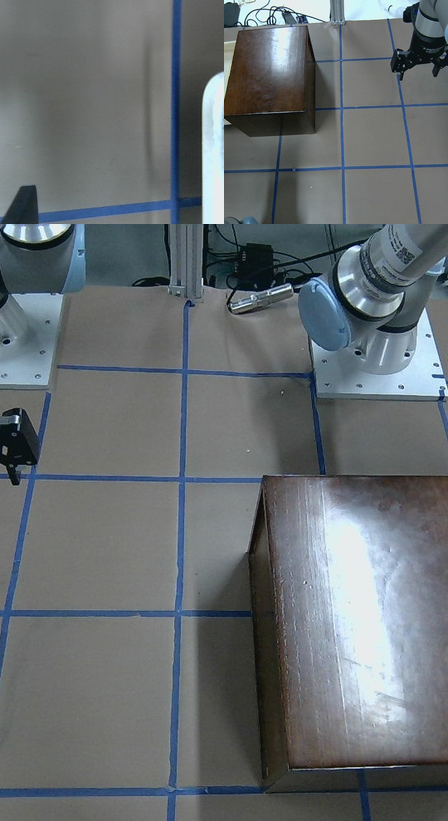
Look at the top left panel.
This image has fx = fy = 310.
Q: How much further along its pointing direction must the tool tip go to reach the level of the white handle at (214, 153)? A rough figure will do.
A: Around 3 cm.
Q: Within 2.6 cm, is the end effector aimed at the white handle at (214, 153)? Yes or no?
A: No.
